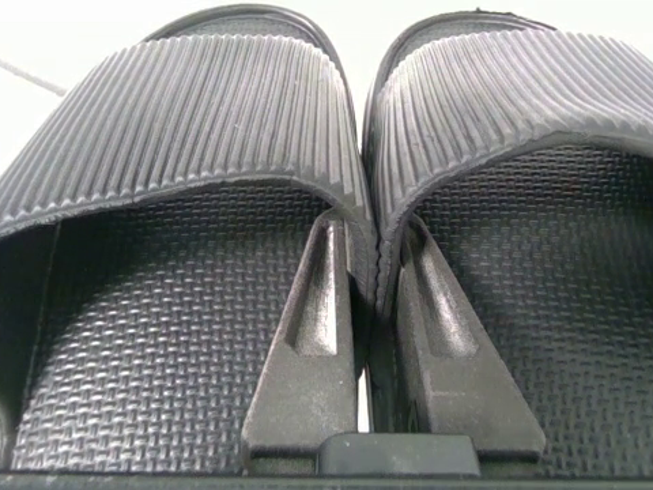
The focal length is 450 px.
Estimate the distance from the camera to the spot at (588, 227). I need it in cm. Answer: 16.9
Tell me the distance between the spot at (588, 227) and the spot at (610, 264). I need it in cm. Answer: 1.6
distance from camera to the spot at (539, 222)? I need it in cm. Answer: 17.1
Distance of the spot at (604, 262) from the lens? I need it in cm. Answer: 16.4
Work out how far the spot at (610, 264) is from the camera's viewpoint. I need it in cm. Answer: 16.4
Depth reading at the spot at (261, 302)? I need it in cm. Answer: 15.8
Say how far the spot at (539, 222) is from the spot at (261, 302). I need it in cm. Answer: 11.1
